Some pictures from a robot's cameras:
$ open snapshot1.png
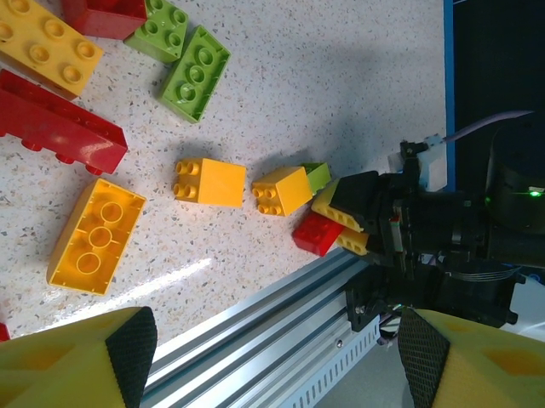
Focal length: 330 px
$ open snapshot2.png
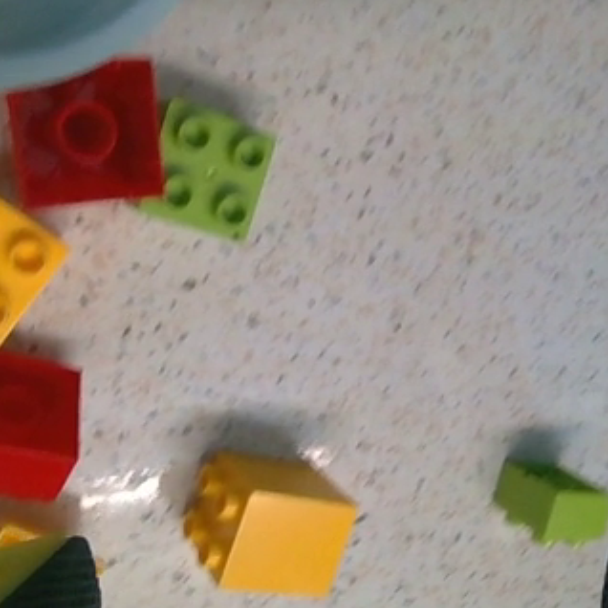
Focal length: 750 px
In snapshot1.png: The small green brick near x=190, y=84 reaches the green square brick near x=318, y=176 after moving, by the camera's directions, 0.102 m to the right, 0.059 m down and 0.078 m forward.
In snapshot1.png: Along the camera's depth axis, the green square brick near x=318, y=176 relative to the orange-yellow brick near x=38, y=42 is farther.
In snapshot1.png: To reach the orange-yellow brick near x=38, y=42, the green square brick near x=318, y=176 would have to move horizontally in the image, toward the left.
